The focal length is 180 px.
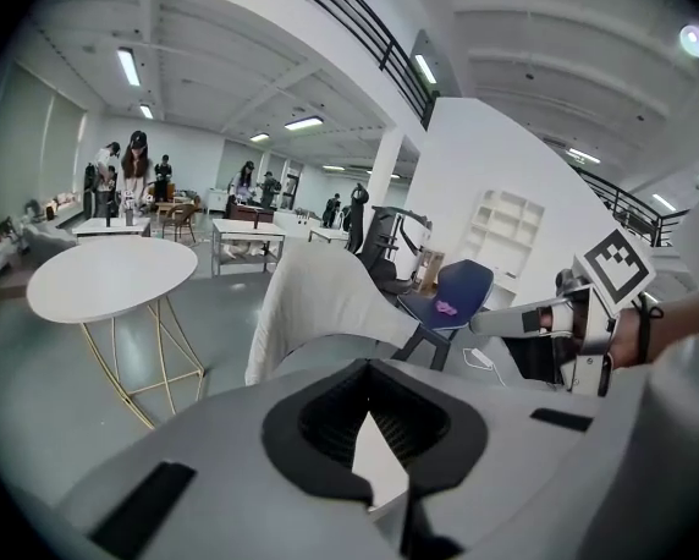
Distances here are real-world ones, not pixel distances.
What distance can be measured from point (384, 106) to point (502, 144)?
1.990 m

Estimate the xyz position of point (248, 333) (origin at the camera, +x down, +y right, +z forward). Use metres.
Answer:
(0.359, -0.678, 1.155)

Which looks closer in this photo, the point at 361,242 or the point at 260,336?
the point at 260,336

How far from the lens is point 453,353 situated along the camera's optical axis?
4.736ft

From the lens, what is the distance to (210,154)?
13.389 ft

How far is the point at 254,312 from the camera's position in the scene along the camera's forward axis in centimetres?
139.0

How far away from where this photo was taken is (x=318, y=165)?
201.81 inches

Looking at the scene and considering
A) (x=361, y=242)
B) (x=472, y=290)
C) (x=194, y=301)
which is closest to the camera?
(x=472, y=290)

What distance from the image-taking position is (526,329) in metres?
0.127

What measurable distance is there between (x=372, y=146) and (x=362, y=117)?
4.232 ft

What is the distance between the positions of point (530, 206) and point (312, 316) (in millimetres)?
3273

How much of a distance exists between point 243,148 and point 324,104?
3901mm

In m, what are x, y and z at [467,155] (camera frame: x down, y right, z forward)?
(-2.076, 1.941, 2.344)

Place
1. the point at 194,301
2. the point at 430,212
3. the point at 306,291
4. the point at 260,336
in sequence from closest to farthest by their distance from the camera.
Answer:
the point at 260,336, the point at 306,291, the point at 194,301, the point at 430,212

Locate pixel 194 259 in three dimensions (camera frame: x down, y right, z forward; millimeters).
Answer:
(-54, -452, 458)

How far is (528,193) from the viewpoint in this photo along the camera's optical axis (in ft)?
6.054

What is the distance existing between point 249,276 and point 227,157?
5195 millimetres

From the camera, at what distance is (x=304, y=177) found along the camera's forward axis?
17.109ft

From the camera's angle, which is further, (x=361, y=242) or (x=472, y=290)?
(x=361, y=242)

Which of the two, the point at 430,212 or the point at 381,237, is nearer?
the point at 381,237

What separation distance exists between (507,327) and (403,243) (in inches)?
82.43

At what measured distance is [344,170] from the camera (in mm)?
4866

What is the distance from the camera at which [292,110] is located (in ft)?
9.098
